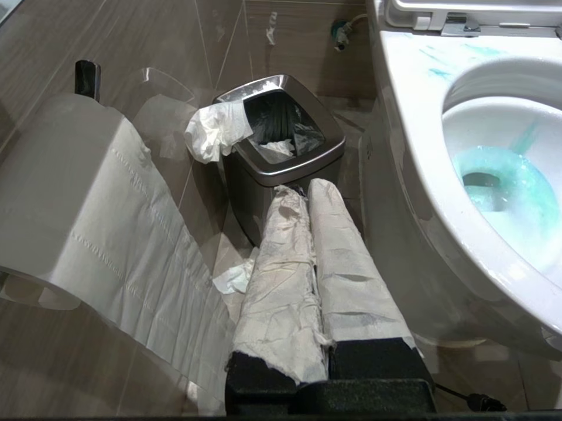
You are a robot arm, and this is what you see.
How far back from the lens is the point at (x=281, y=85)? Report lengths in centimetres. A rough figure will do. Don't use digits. seventy-one centimetres
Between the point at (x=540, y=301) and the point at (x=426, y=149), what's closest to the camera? the point at (x=540, y=301)
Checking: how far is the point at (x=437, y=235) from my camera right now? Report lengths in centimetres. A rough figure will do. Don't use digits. forty-three centimetres
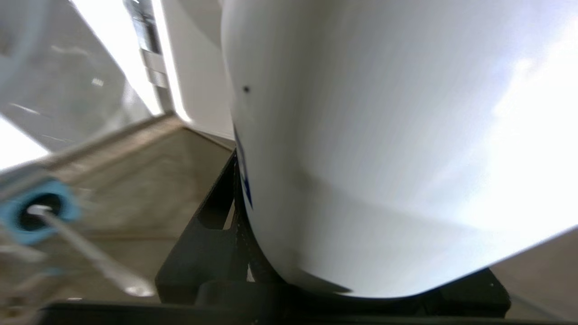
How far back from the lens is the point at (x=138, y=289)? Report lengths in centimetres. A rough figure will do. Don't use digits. forty-four centimetres
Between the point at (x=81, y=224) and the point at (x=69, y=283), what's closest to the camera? the point at (x=69, y=283)
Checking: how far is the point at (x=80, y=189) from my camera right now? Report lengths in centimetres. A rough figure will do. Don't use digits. seventy-one centimetres
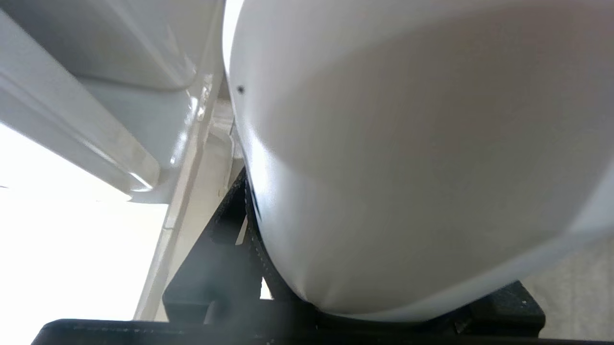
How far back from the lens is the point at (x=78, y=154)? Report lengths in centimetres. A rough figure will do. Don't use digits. fourteen centimetres
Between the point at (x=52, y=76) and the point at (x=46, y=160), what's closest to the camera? the point at (x=52, y=76)
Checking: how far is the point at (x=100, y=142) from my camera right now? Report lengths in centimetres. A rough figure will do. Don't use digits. fifteen centimetres
